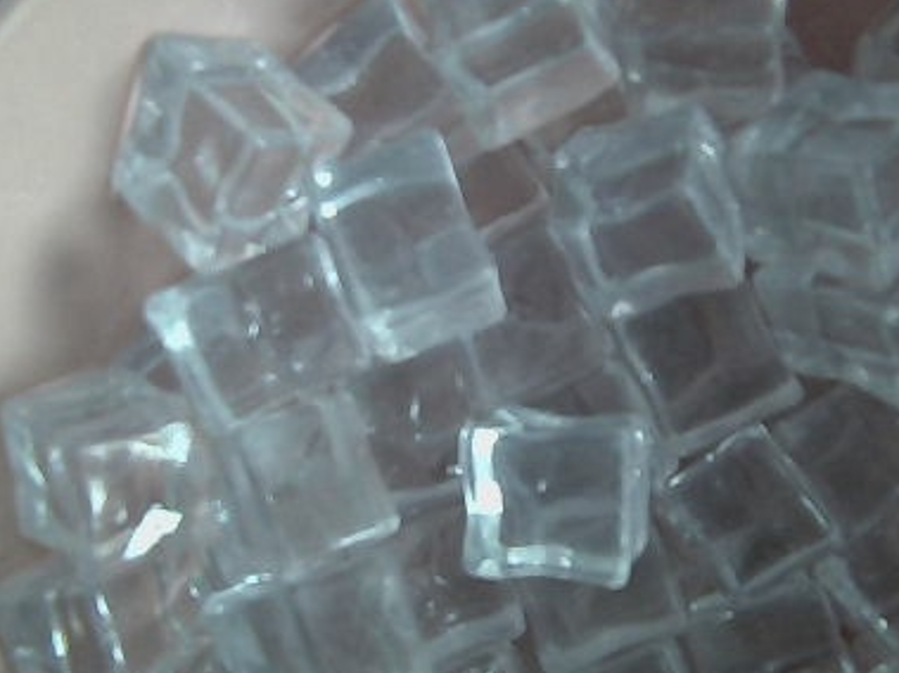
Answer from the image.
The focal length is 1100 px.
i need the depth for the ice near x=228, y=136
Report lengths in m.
0.144m
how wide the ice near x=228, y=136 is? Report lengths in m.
0.025m
